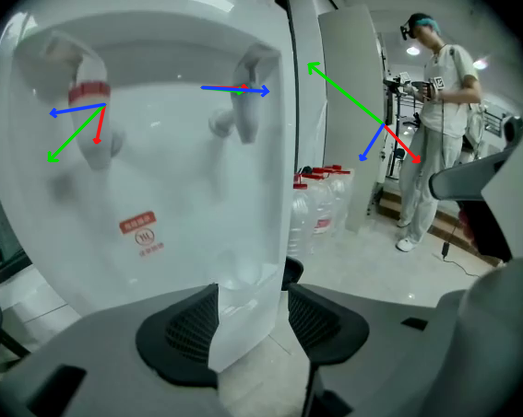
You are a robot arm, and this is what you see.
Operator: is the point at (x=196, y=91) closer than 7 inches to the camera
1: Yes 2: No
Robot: 1: Yes
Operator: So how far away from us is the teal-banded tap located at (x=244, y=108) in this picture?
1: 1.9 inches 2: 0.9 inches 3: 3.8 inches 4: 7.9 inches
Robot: 3: 3.8 inches
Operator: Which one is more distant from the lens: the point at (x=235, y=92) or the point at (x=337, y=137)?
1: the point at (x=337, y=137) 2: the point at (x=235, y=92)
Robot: 1: the point at (x=337, y=137)
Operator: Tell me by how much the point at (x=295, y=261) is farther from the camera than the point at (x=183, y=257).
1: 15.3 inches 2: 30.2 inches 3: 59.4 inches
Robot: 1: 15.3 inches
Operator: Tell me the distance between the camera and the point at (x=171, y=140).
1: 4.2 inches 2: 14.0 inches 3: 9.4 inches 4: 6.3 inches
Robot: 1: 4.2 inches
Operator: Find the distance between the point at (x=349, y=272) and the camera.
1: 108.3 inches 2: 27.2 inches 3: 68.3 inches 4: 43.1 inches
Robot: 2: 27.2 inches
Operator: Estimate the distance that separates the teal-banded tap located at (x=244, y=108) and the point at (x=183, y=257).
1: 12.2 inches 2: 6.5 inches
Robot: 2: 6.5 inches
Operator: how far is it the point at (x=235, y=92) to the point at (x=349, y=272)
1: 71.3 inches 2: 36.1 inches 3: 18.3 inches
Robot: 2: 36.1 inches
